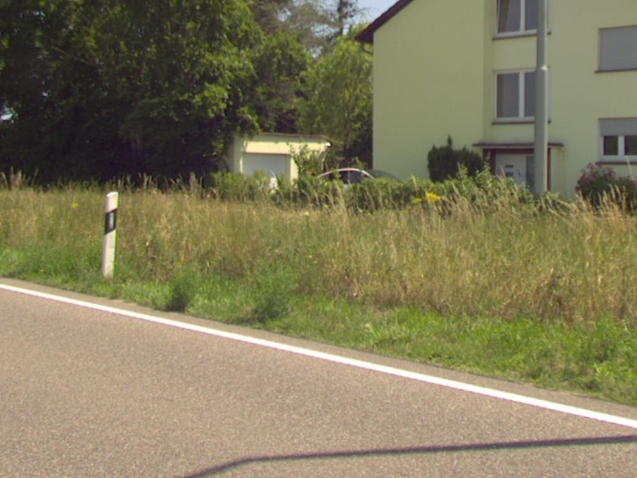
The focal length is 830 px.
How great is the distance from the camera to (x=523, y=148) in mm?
25546

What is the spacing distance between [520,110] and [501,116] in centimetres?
116

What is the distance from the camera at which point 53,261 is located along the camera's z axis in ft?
34.8

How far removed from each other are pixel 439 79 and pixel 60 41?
1430cm

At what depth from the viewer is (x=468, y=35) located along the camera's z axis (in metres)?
27.0

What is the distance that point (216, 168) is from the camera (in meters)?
30.2

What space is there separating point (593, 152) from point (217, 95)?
12.2m

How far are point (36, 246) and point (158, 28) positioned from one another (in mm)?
18528

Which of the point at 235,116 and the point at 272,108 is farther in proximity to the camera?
the point at 272,108

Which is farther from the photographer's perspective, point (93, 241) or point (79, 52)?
point (79, 52)

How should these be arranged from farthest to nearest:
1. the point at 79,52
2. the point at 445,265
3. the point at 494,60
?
the point at 79,52
the point at 494,60
the point at 445,265

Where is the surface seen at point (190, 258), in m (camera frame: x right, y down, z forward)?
(-1.60, 0.22, 10.53)

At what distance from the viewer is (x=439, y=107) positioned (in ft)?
91.3

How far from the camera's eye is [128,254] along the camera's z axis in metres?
11.2

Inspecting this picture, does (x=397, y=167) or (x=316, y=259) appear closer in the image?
(x=316, y=259)

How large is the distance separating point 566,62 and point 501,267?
64.8 feet

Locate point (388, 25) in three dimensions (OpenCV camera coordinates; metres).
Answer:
(2.50, -7.45, 29.04)

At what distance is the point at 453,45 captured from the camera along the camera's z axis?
1077 inches

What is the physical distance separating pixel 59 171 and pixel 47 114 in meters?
2.66

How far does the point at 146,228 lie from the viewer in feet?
33.8

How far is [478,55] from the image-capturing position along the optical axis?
2678 cm

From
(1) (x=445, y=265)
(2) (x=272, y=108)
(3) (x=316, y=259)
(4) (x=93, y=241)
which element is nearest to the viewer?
(1) (x=445, y=265)

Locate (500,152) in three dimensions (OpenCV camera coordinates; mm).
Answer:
(6054, -2802, 27160)
